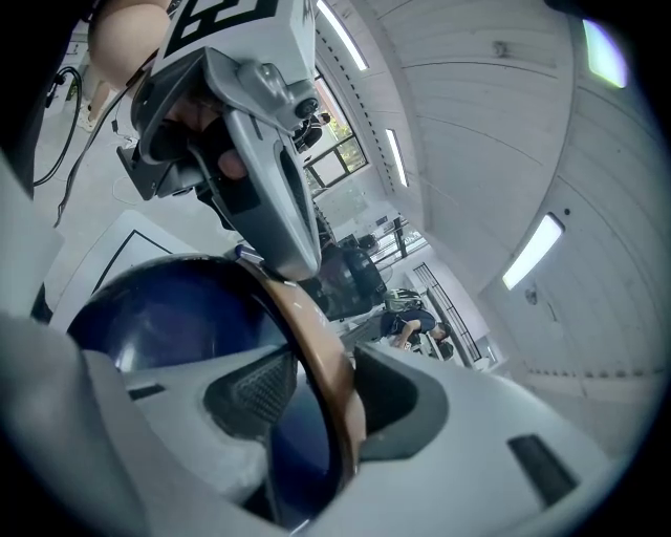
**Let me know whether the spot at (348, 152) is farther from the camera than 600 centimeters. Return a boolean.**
false

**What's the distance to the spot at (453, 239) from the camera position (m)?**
approximately 2.644 meters

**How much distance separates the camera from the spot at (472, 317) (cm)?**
approximately 551.9 centimeters

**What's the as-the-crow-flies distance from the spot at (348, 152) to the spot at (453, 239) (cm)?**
approximately 338.1 centimeters

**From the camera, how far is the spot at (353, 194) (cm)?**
approximately 441.1 centimeters

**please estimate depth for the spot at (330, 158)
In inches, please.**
approximately 149.3 inches

